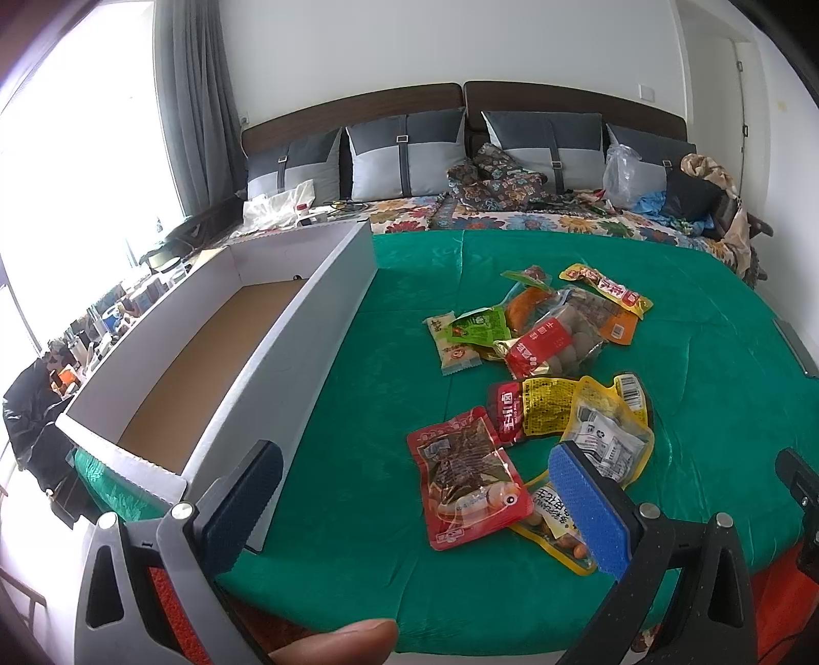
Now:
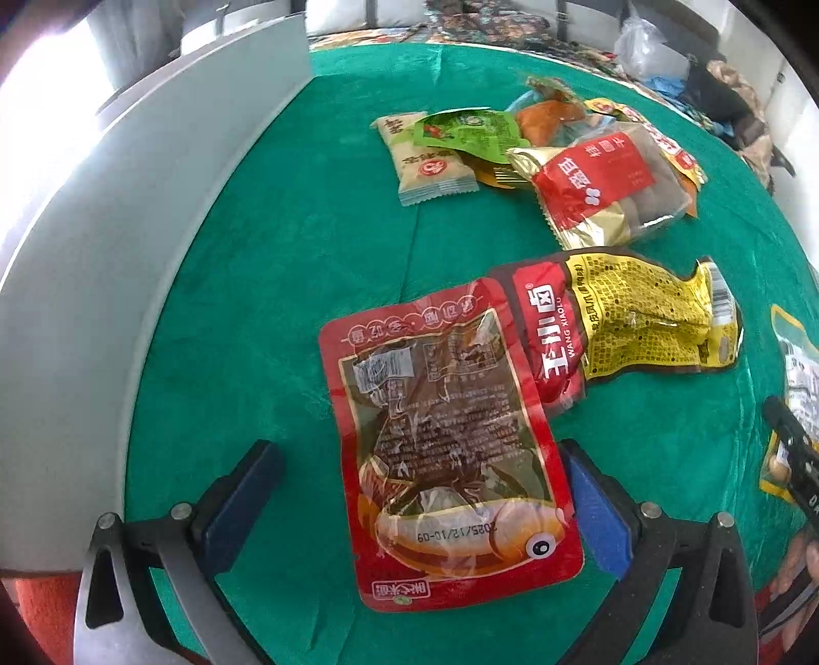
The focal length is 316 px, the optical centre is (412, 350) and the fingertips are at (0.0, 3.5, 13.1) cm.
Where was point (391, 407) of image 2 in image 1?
[441, 460]
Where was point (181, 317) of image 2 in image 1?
[322, 426]
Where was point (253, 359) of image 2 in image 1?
[369, 446]
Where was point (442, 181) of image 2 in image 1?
[462, 361]
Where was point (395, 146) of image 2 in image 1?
[438, 340]
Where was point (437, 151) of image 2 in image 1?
[460, 344]
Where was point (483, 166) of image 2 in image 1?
[484, 349]
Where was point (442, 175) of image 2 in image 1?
[463, 357]
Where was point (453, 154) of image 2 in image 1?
[468, 345]
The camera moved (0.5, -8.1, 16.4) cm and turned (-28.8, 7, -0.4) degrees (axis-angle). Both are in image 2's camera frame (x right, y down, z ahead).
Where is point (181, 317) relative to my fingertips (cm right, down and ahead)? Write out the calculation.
Match in image 1: (322, 426)
Lens distortion: too large to triangulate
Estimated depth: about 14.9 cm
Right of the camera: about -13.6 cm
Down from the camera: about -1.9 cm
Offset = (right, down, depth) - fingertips = (-13.6, -1.9, 14.9) - (0.0, 3.5, 13.1) = (-13.6, -5.4, 1.8) cm
Would the fingertips close on that exact spot? no
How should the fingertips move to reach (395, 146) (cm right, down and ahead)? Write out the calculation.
Match in image 1: (438, 340)
Lens distortion: too large to triangulate
Estimated depth: about 18.1 cm
Right of the camera: about -1.2 cm
Down from the camera: about -13.8 cm
Offset = (right, down, depth) - fingertips = (-1.2, -13.8, 18.1) - (0.0, 3.5, 13.1) = (-1.2, -17.3, 5.0) cm
Would the fingertips close on that exact spot? no
